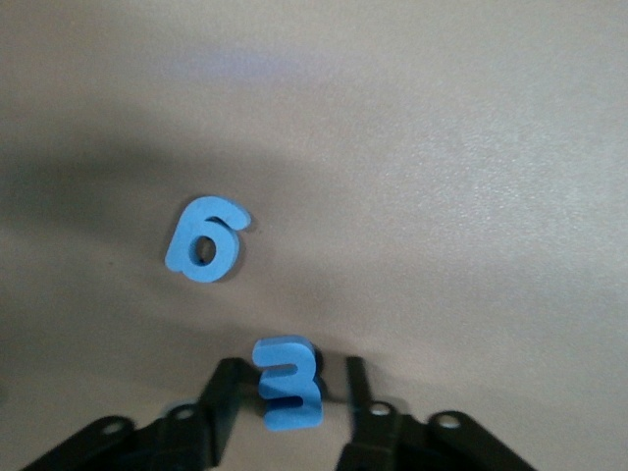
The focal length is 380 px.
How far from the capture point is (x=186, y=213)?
0.138m

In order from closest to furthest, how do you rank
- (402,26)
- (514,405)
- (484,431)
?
(484,431) → (402,26) → (514,405)

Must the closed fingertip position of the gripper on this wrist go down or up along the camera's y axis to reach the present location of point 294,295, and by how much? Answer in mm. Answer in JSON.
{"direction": "up", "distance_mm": 37}

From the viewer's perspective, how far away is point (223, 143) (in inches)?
5.55

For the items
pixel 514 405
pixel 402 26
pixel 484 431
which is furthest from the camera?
pixel 514 405

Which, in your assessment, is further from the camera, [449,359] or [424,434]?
[449,359]

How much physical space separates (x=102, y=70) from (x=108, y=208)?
2.00 inches

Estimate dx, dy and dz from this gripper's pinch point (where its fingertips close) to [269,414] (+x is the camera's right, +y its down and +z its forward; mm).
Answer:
(-8, 11, -14)

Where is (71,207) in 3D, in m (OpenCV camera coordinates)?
(-0.095, -0.011, 0.146)

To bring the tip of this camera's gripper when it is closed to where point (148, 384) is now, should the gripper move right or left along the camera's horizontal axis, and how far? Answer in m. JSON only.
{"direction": "left", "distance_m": 0.058}

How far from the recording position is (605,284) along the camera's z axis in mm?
146

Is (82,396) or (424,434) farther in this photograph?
(82,396)

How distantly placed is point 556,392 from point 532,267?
0.178ft

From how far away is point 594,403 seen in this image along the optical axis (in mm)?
153

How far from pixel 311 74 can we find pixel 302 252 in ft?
0.216

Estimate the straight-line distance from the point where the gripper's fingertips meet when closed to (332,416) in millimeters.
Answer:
24

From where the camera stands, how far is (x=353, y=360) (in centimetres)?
15.0

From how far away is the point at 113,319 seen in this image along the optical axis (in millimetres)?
152

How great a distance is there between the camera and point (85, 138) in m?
0.142

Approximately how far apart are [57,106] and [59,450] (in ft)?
0.382

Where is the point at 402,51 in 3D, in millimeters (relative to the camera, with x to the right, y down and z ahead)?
(31, -66, 135)

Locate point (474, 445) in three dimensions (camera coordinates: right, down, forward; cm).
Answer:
(4.0, 5.3, 9.6)

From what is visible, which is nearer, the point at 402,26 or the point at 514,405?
the point at 402,26

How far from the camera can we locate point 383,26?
13.4 centimetres

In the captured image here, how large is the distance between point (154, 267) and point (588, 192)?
16.8 cm

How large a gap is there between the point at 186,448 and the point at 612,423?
0.547ft

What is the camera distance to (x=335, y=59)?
0.136 m
